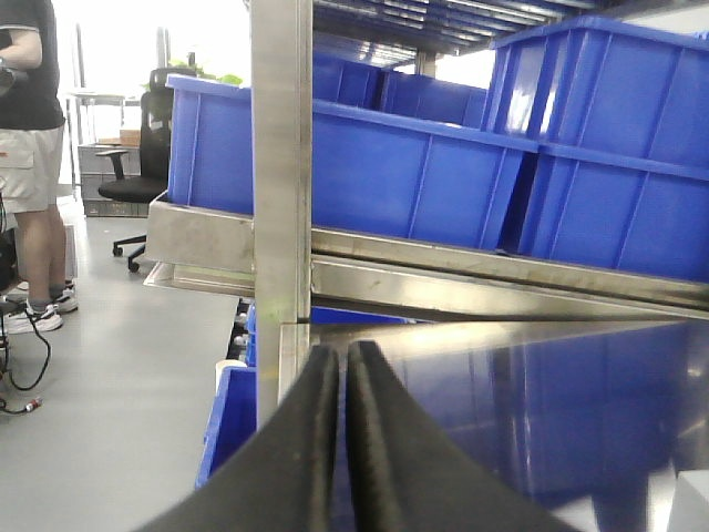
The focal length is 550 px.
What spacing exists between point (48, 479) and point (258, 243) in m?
1.37

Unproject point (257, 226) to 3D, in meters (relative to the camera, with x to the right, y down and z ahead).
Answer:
(-0.097, -0.019, 0.611)

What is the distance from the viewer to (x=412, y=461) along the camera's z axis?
0.07 m

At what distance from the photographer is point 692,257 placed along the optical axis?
781mm

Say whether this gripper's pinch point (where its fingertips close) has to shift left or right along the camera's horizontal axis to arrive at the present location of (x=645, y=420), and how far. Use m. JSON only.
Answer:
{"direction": "right", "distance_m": 0.250}

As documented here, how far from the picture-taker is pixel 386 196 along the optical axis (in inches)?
28.63

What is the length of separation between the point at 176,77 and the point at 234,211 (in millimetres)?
174

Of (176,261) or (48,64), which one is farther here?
(48,64)

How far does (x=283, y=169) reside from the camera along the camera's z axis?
1.950 ft

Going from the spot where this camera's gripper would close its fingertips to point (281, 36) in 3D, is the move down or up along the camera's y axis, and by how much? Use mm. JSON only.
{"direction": "up", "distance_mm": 239}

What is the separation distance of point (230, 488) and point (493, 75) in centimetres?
93.5

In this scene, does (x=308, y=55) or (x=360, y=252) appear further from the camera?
(x=360, y=252)

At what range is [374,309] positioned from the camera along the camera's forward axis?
0.68 metres

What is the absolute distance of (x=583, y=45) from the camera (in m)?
0.69

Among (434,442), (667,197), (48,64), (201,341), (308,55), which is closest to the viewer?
(434,442)

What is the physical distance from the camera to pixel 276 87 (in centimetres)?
56.9

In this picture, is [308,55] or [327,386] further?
[308,55]

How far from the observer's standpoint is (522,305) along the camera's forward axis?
68.8 centimetres

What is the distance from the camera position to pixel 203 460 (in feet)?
3.00

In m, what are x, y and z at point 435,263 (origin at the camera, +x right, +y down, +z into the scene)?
(0.118, 0.025, 0.703)

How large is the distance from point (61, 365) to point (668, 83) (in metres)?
2.24

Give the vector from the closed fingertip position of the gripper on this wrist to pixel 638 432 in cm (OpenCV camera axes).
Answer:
(23.4, 12.1, 31.9)

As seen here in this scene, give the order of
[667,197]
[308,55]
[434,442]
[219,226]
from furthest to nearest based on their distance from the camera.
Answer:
[667,197]
[219,226]
[308,55]
[434,442]

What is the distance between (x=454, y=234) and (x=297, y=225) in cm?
24.5

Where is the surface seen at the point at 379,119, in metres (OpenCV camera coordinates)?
(0.044, -0.156, 0.684)

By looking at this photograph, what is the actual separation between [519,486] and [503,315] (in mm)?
333

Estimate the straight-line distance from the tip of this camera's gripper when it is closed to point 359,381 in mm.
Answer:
21
